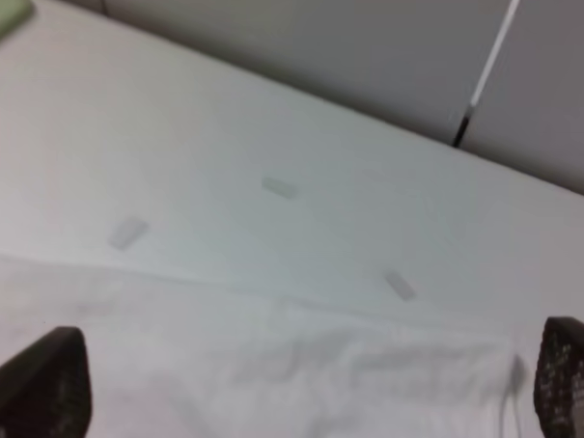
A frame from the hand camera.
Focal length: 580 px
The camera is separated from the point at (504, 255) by 44.6 centimeters.
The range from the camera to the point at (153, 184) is 47.0 centimeters.
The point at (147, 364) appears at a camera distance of 37.1 centimeters.
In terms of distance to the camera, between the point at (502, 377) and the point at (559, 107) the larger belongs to the point at (559, 107).
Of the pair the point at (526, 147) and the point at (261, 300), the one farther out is the point at (526, 147).
